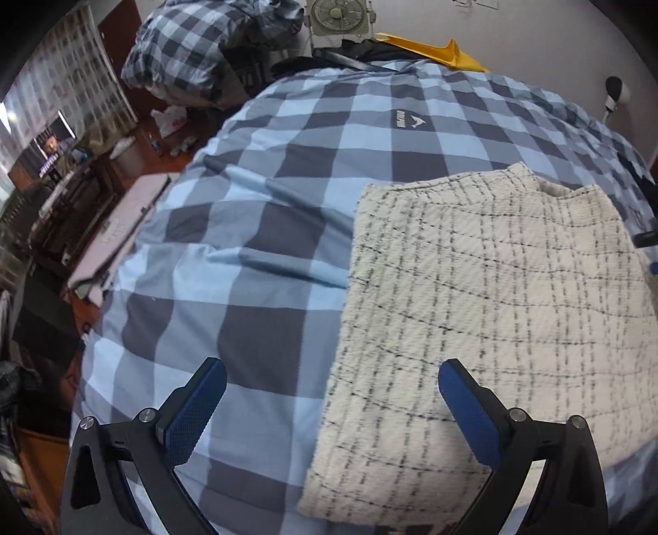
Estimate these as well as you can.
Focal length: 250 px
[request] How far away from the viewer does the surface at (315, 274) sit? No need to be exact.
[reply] approximately 23 cm
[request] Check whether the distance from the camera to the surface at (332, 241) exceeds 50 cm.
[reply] no
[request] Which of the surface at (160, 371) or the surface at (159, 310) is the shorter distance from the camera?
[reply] the surface at (160, 371)
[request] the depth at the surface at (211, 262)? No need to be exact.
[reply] approximately 25 cm
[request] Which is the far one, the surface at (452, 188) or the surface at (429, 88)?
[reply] the surface at (429, 88)
